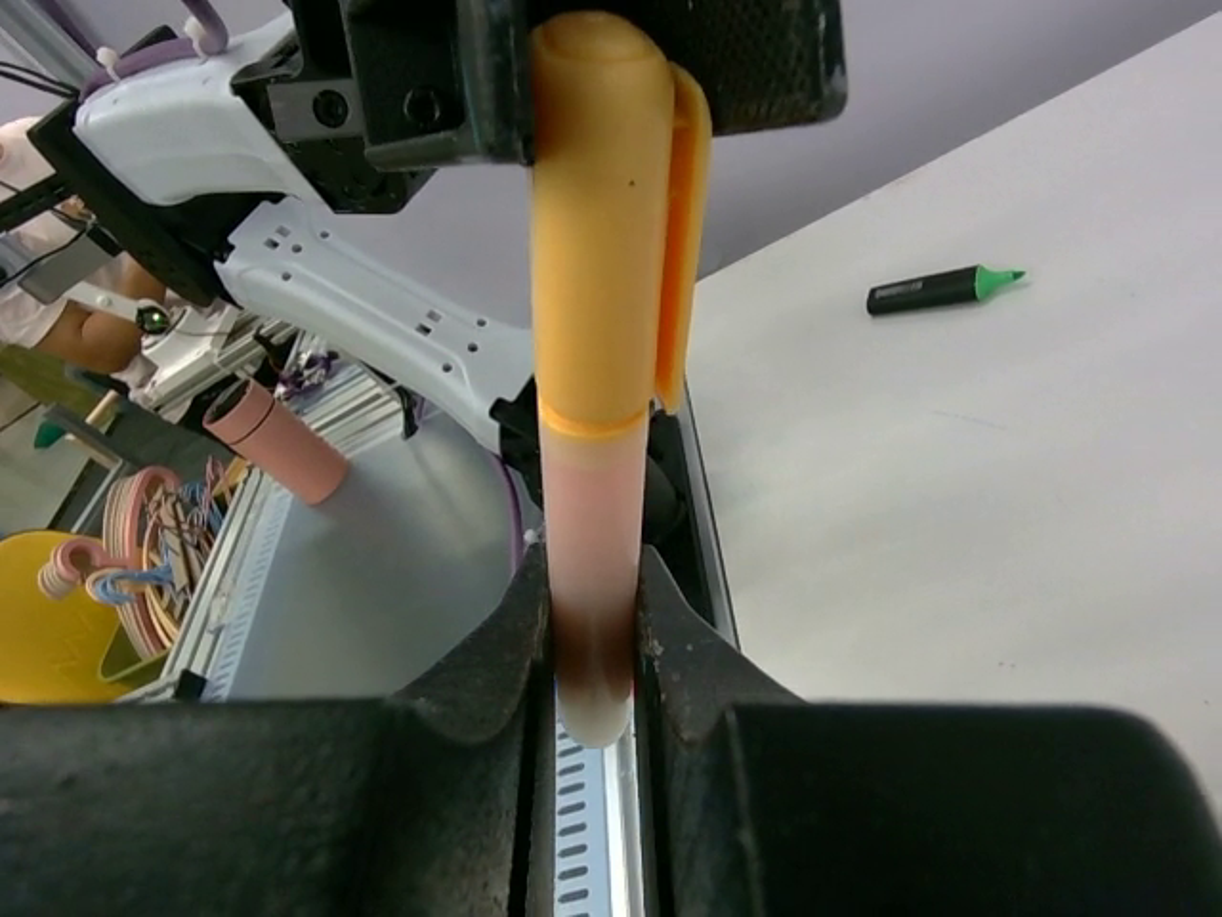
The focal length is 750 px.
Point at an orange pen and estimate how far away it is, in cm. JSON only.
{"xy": [621, 115], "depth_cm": 6.6}
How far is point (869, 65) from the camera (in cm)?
60.2
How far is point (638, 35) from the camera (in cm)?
6.5
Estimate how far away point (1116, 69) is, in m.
0.554
